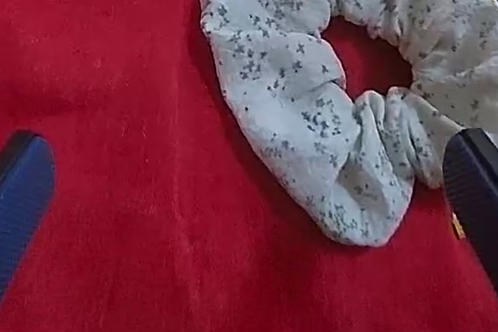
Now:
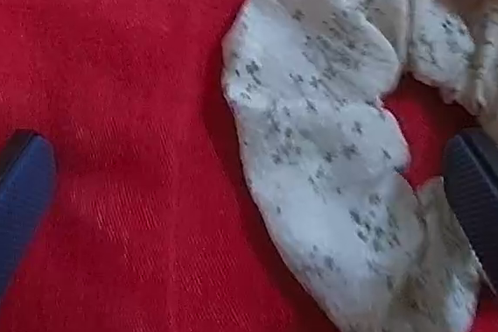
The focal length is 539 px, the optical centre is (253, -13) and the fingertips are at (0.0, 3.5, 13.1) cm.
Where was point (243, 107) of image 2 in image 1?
[216, 36]
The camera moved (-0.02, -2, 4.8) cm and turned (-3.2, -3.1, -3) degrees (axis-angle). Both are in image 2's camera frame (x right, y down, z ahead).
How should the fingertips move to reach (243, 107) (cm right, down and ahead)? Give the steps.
Match in image 1: (216, 36)
Lens distortion: small
With the camera's turn undone = (216, 36) rotated by (3.2, 3.1, 3) degrees = (244, 4)
Disparity in y = 4 - 107 = -103 px
Pixels from centre = 4 - (-13) = 17 px
Depth = (focal length * move down - pixels from centre * move ahead) / disparity = (539 * (-2) - 17 * 4.8) / (-103) = (-1078 - 81.6) / (-103) = -1159.6 / (-103) = 11.3 cm
Right of the camera = (x - centre x) * depth / focal length = (243 - 253) * 11.3 / 539 = -0.2 cm
Down from the camera = (y - centre y) * depth / focal length = (107 - (-13)) * 11.3 / 539 = 2.5 cm
From the fingertips = (right, down, depth) - fingertips = (-0.2, 2.5, 11.3) - (0.0, 3.5, 13.1) = (-0.2, -1.0, -1.8) cm
Is that point where the fingertips would close? maybe
